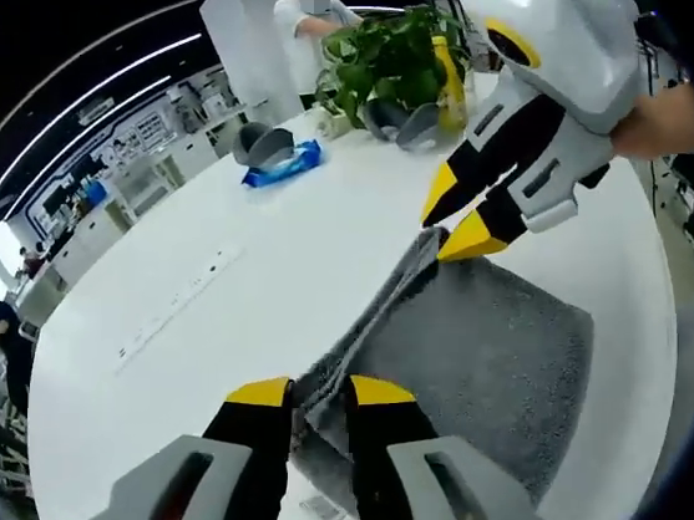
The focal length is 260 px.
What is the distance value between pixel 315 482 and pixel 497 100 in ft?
0.899

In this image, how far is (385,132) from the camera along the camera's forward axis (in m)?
0.508

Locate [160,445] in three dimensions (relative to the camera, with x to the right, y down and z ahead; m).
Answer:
(-0.182, 0.188, 0.163)

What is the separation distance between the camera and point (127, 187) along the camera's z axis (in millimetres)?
1701

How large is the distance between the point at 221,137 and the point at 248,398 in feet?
12.911

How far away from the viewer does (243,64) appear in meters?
2.462

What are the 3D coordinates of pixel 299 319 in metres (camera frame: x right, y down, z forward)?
(-0.046, 0.057, 0.250)

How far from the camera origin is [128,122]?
3.616 metres

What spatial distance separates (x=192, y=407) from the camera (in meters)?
0.196

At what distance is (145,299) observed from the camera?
346 millimetres

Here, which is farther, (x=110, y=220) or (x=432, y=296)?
(x=110, y=220)

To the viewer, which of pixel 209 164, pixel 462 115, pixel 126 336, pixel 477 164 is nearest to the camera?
pixel 477 164

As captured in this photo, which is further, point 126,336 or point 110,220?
point 110,220

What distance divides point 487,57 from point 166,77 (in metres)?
7.563

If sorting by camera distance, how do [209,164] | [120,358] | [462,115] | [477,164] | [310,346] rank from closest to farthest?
[477,164] < [310,346] < [120,358] < [462,115] < [209,164]

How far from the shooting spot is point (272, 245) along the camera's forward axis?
0.350 metres

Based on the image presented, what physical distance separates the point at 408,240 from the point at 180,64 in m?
6.335

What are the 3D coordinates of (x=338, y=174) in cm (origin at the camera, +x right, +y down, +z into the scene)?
(-1.4, -15.1, 45.3)

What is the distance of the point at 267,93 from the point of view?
8.540ft

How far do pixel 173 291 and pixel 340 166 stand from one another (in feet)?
1.206

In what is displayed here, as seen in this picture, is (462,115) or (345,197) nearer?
(345,197)

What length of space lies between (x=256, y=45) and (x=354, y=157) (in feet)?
9.698

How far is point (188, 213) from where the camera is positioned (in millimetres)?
547
